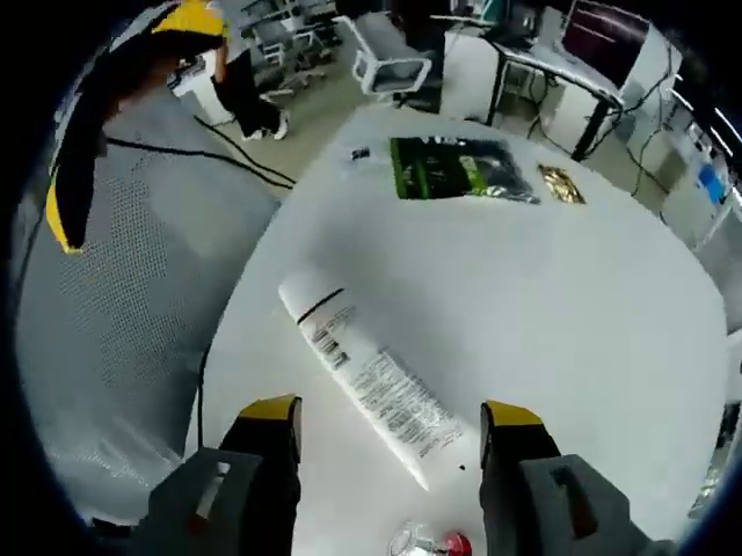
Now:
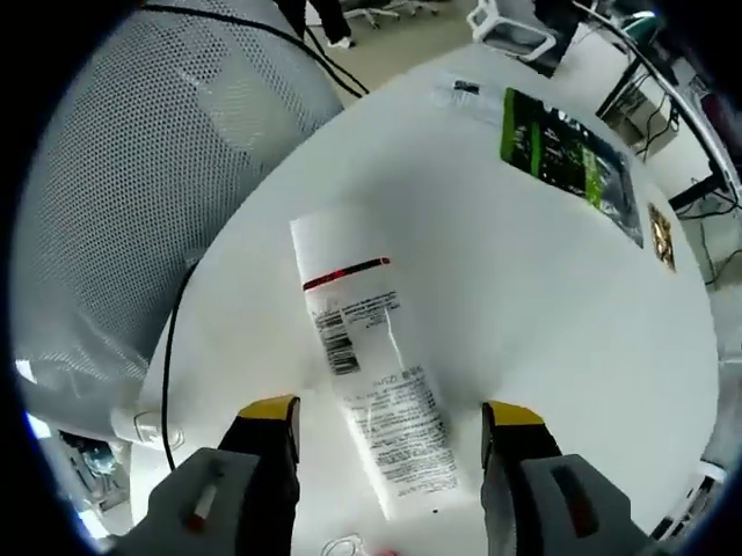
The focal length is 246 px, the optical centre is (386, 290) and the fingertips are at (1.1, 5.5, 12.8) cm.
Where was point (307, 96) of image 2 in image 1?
[253, 202]
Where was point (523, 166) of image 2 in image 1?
[416, 195]
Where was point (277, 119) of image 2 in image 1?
[237, 224]
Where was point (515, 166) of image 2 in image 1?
[411, 198]
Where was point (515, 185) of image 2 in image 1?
[415, 211]
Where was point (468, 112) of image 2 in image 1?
[368, 173]
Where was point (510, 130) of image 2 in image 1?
[400, 173]
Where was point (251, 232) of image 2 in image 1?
[248, 303]
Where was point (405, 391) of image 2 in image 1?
[385, 363]
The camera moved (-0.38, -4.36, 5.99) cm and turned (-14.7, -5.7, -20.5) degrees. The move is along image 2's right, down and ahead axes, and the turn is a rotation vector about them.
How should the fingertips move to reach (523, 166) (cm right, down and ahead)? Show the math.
Same point in image 1: (416, 195)
Lens distortion: too large to triangulate
Depth by eye ≈ 13.7 cm
Right of the camera ≈ 9.6 cm
Down from the camera ≈ -8.8 cm
From the fingertips = (right, down, depth) - fingertips = (9.6, -8.8, 13.7) - (1.1, 5.5, 12.8) = (8.5, -14.3, 0.9) cm
Would the fingertips close on that exact spot? no
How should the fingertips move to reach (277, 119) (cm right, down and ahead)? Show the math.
Same point in image 1: (237, 224)
Lens distortion: too large to triangulate
Depth by eye ≈ 13.6 cm
Right of the camera ≈ -8.1 cm
Down from the camera ≈ -12.7 cm
From the fingertips = (right, down, depth) - fingertips = (-8.1, -12.7, 13.6) - (1.1, 5.5, 12.8) = (-9.2, -18.2, 0.8) cm
Would the fingertips close on that exact spot? no
